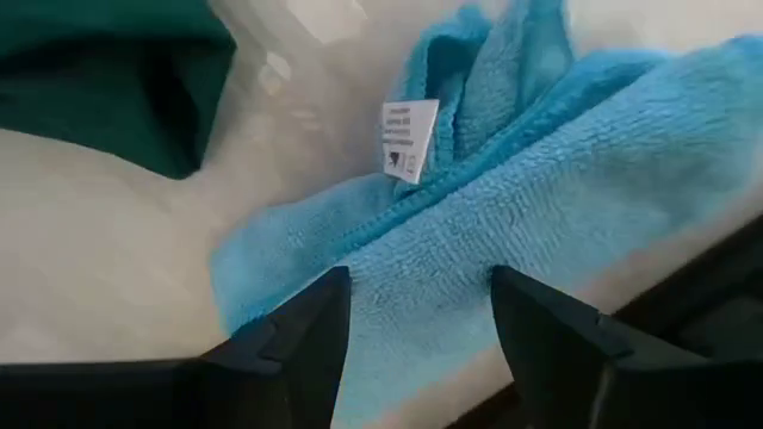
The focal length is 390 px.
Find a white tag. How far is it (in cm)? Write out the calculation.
Location: (409, 125)
Endpoints: (395, 176), (411, 100)
Apparent size = √((411 − 395)² + (176 − 100)²) = 78 px
True size ≈ 2.2 cm
Distance = focal length × true size / apparent size = 390 × 2.2 / 78 = 11.0 cm
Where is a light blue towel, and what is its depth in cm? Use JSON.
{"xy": [501, 238], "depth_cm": 11.2}
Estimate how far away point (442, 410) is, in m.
0.206
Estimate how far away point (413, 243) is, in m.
0.110
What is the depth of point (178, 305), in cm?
18.6
